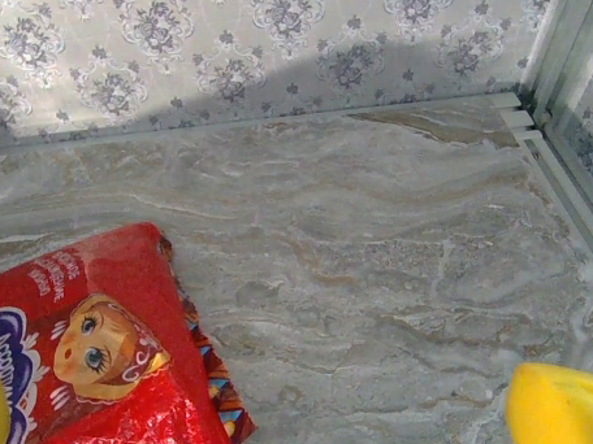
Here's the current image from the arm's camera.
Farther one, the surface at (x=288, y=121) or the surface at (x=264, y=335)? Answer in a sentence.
The surface at (x=288, y=121) is more distant.
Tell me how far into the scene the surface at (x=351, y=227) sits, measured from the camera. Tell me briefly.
Estimated at 41.2 cm.
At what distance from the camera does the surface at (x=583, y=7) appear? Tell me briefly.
45.1 cm, roughly.
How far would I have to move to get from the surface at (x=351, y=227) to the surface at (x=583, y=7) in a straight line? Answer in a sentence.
They're about 28.3 cm apart.
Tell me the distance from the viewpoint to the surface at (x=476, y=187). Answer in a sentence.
The depth is 43.6 cm.
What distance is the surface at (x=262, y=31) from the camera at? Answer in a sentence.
I'd say 44.7 cm.
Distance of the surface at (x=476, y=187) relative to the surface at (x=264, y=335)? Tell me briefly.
Close to 21.8 cm.
